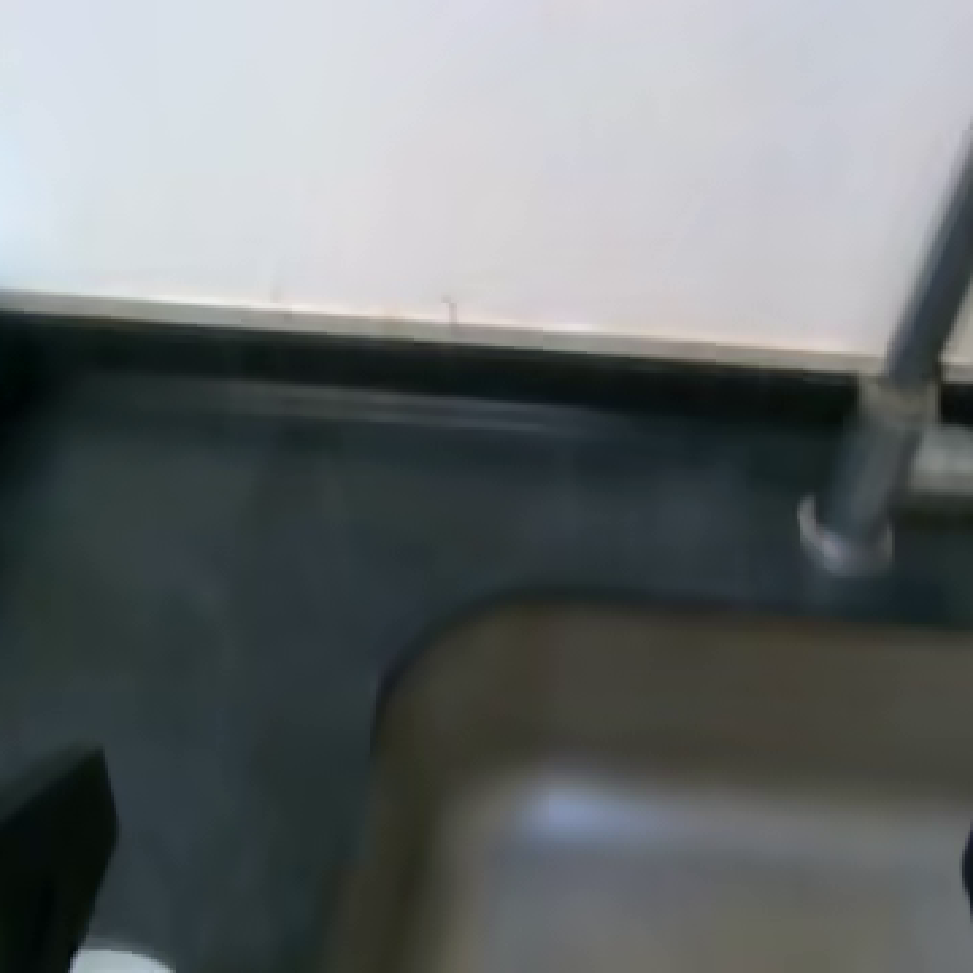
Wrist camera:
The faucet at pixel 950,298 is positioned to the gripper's right.
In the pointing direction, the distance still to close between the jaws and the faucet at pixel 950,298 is 13 in.
